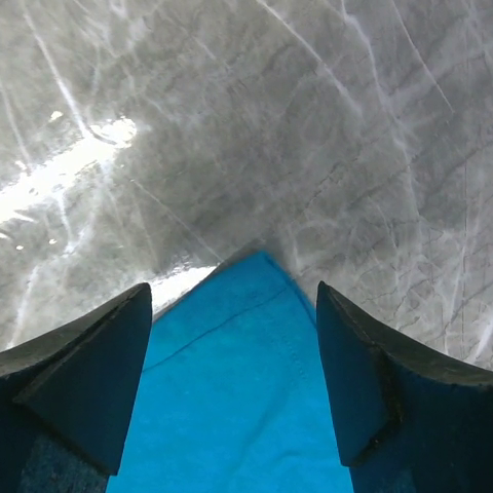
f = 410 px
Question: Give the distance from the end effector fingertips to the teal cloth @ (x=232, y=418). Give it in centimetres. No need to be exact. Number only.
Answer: 8

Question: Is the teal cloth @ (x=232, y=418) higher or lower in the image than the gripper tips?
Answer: lower

